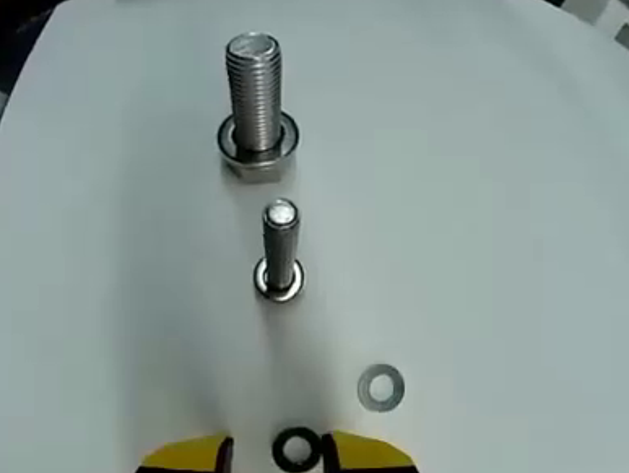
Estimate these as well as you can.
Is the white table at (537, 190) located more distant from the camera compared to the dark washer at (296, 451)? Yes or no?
yes
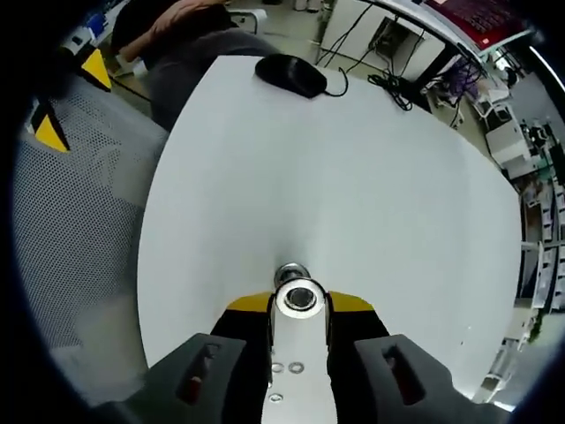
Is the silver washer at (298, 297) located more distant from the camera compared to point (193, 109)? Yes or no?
no
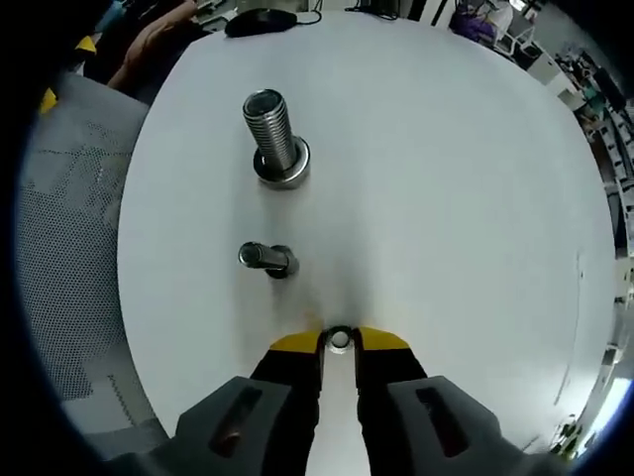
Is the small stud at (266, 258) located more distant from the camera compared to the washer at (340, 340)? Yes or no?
no
